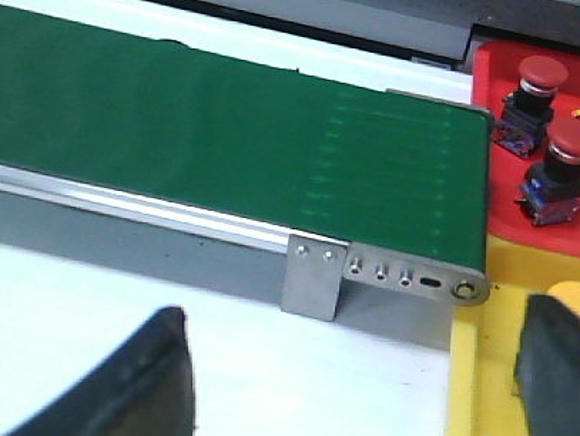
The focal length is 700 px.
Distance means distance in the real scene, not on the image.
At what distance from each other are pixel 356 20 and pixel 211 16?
0.467 ft

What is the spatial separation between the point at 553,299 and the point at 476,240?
29.5cm

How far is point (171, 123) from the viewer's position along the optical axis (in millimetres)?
442

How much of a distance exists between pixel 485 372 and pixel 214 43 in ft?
1.237

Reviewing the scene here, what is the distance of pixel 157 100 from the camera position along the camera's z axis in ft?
1.495

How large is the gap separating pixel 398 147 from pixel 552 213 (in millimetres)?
135

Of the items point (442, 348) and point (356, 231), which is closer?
point (356, 231)

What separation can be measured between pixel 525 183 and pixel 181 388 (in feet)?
1.439

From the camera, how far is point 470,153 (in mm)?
447

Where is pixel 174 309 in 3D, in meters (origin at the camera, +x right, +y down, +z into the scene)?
(-0.018, 0.014, 0.115)

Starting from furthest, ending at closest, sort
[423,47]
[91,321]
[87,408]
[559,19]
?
[423,47], [559,19], [91,321], [87,408]

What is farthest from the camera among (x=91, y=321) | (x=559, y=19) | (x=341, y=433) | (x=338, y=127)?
(x=559, y=19)

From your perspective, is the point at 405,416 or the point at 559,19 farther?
the point at 559,19

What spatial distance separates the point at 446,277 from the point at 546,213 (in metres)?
0.151

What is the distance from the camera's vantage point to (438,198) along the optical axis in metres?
0.415

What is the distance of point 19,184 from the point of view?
1.363 ft

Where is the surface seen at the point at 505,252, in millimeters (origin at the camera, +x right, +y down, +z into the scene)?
(140, 23, 451)

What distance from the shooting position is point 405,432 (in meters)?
0.390

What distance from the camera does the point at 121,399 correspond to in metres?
0.087

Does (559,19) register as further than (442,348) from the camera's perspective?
Yes

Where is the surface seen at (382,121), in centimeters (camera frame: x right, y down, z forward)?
(6.2, -6.4, 46.1)

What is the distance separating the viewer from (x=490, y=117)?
1.569ft

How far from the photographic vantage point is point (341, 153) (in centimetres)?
43.6
